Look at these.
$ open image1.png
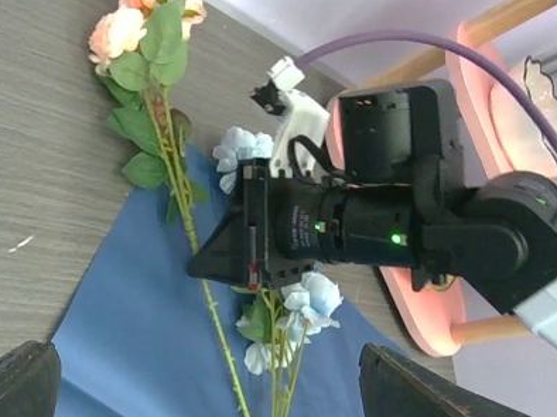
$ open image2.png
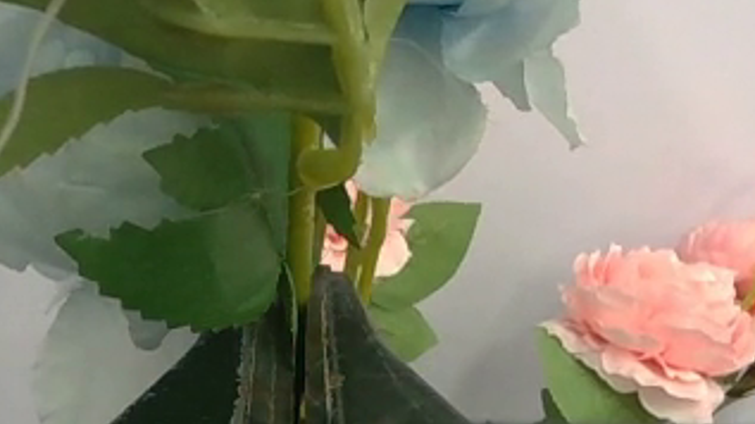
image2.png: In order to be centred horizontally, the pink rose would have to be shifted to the left.
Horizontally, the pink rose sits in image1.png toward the left.
